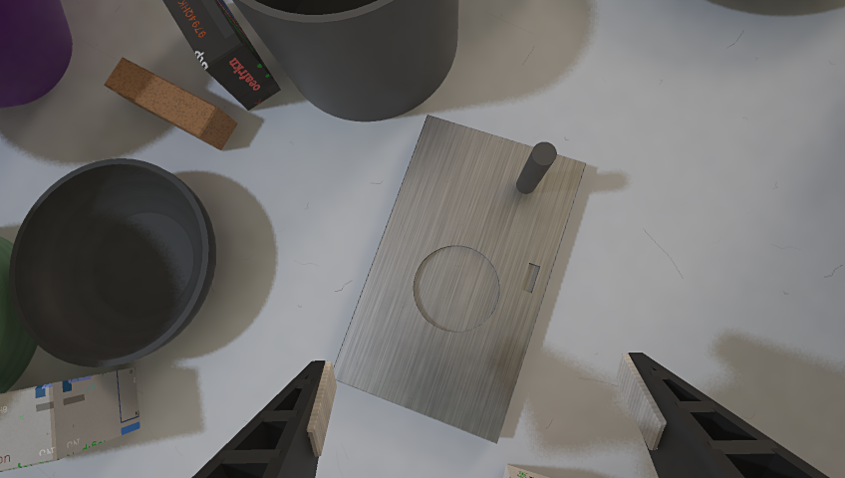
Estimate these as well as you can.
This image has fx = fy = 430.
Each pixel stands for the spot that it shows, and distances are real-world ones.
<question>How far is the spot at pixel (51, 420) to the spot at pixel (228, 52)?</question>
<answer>16 cm</answer>
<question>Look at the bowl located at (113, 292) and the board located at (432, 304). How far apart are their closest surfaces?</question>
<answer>6 cm</answer>
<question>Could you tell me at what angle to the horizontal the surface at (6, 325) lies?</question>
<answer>89 degrees</answer>
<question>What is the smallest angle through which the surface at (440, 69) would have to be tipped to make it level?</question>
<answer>89 degrees</answer>
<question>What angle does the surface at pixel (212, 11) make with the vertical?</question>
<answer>90 degrees</answer>
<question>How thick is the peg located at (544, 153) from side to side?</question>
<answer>1 cm</answer>
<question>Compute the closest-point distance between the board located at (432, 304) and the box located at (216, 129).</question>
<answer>9 cm</answer>
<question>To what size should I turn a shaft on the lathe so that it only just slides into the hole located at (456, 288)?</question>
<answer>4 cm</answer>
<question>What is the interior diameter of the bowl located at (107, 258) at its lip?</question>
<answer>9 cm</answer>
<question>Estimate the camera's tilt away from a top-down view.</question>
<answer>10 degrees</answer>
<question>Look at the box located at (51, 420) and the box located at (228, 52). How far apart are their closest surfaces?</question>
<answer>14 cm</answer>
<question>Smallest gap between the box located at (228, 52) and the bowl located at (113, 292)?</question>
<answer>5 cm</answer>
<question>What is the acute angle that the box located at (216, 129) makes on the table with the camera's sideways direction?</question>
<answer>29 degrees</answer>
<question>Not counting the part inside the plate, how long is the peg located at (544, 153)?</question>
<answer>4 cm</answer>
